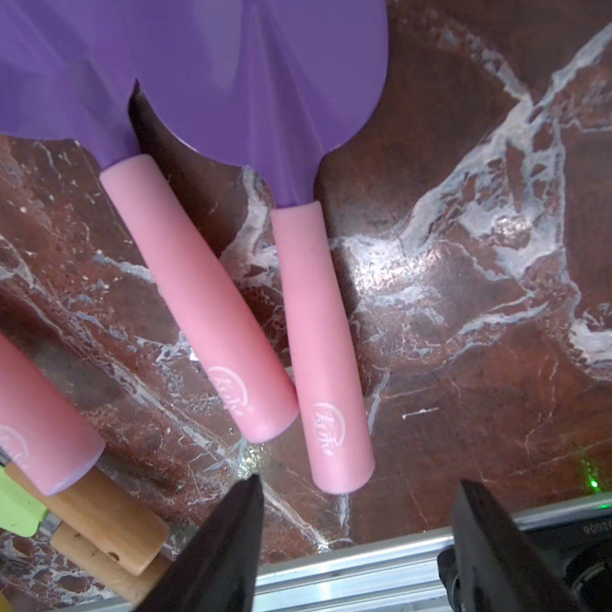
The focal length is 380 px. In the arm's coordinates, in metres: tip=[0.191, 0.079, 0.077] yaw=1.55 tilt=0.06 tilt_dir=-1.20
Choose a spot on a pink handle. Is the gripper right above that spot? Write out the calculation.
Pink handle: pixel (206, 305)
Where the gripper would land: (367, 320)
Gap right in the picture ≈ -0.055 m
Gap up in the picture ≈ 0.019 m
Picture right, in the arm's axes = (cos(yaw), sin(yaw)) = (cos(1.55), sin(1.55)) = (0.021, 1.000)
Picture up, in the arm's axes = (-sin(yaw), cos(yaw)) = (-1.000, 0.021)
Move = gap right × picture right + gap up × picture up = -0.055 × (0.021, 1.000) + 0.019 × (-1.000, 0.021) = (-0.020, -0.055) m
Target = tip + move = (0.191, 0.079) + (-0.020, -0.055) = (0.171, 0.024) m
Distance to move = √((-0.020)² + (-0.055)²) = 0.059 m
Lined up (within 0.02 m)? 0.059 ≥ 0.02, so no
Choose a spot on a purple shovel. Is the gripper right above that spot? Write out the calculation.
Purple shovel: pixel (256, 15)
Where the gripper would land: (367, 320)
Gap right in the picture ≈ -0.033 m
Gap up in the picture ≈ 0.099 m
Picture right, in the arm's axes = (cos(yaw), sin(yaw)) = (cos(1.55), sin(1.55)) = (0.021, 1.000)
Picture up, in the arm's axes = (-sin(yaw), cos(yaw)) = (-1.000, 0.021)
Move = gap right × picture right + gap up × picture up = -0.033 × (0.021, 1.000) + 0.099 × (-1.000, 0.021) = (-0.100, -0.031) m
Target = tip + move = (0.191, 0.079) + (-0.100, -0.031) = (0.091, 0.048) m
Distance to move = √((-0.100)² + (-0.031)²) = 0.105 m
Lined up (within 0.02 m)? 0.105 ≥ 0.02, so no
